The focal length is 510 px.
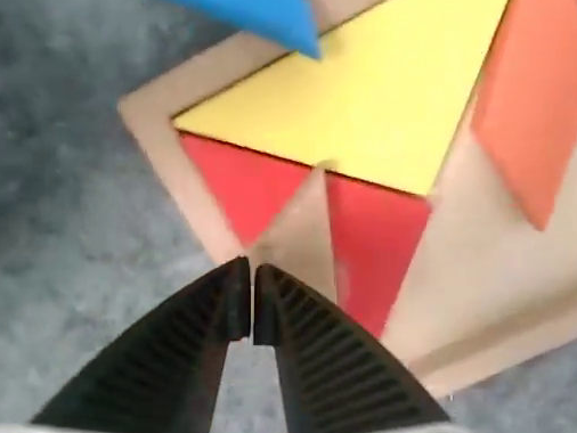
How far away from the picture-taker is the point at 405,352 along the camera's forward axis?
160 mm

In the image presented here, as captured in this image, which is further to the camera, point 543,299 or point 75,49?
point 543,299

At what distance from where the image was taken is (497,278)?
0.152 m

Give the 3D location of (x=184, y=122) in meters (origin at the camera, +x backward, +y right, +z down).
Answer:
(-0.128, -0.026, -0.024)

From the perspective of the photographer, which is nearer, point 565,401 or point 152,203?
point 152,203

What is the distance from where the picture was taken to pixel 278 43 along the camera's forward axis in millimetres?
123

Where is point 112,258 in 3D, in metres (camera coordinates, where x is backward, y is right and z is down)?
(-0.150, -0.051, 0.012)

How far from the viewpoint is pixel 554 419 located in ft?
0.572

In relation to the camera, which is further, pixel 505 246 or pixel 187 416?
pixel 505 246

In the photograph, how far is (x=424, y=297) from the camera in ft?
0.505

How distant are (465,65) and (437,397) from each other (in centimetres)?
9.7

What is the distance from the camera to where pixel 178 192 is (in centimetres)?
13.4

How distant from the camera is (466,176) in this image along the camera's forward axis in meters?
0.141

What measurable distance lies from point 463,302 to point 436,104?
0.203 feet

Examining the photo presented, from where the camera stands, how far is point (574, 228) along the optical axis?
0.485ft

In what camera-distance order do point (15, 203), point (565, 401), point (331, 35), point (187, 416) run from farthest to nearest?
1. point (565, 401)
2. point (15, 203)
3. point (331, 35)
4. point (187, 416)

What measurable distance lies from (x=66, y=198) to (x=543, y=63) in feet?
0.426

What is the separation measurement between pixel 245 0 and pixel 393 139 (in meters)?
0.050

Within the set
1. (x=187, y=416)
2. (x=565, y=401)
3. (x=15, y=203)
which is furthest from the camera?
(x=565, y=401)

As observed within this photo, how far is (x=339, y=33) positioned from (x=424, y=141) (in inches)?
1.38

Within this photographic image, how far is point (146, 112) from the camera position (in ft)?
0.416

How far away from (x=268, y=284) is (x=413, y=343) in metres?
0.064

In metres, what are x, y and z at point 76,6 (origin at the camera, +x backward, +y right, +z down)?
(-0.127, -0.052, -0.052)
